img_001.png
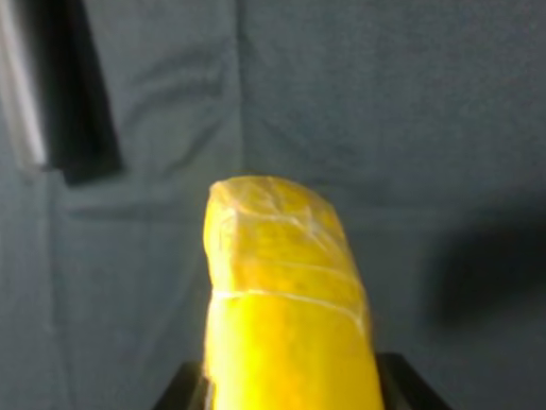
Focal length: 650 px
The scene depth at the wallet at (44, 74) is three hundred eighty-five millimetres.
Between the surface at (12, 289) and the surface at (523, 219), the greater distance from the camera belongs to the surface at (12, 289).
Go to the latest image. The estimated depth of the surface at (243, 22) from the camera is three hundred fifteen millimetres.
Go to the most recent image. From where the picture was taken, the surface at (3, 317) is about five hundred eleven millimetres away.
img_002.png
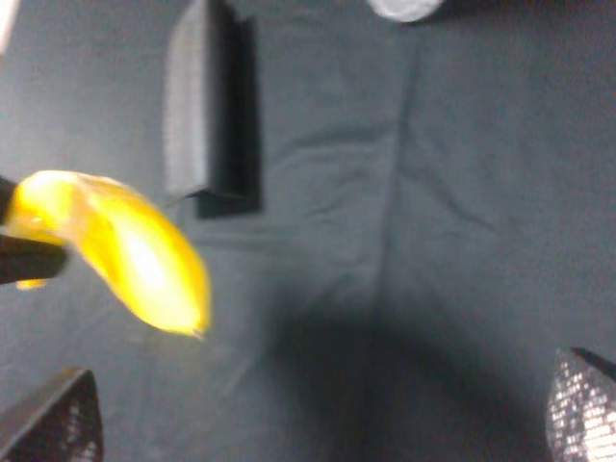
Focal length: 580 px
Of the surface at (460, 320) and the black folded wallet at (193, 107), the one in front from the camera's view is the surface at (460, 320).
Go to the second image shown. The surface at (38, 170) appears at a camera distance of six hundred twenty-seven millimetres.
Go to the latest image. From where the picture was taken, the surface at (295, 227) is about four hundred fourteen millimetres away.
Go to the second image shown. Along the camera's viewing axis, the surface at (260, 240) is four hundred thirty millimetres out.
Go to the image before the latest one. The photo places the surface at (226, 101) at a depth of three hundred twenty-six millimetres.
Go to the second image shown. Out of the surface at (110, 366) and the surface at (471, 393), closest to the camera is the surface at (471, 393).
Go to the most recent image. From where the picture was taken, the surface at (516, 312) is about three hundred twenty-one millimetres away.
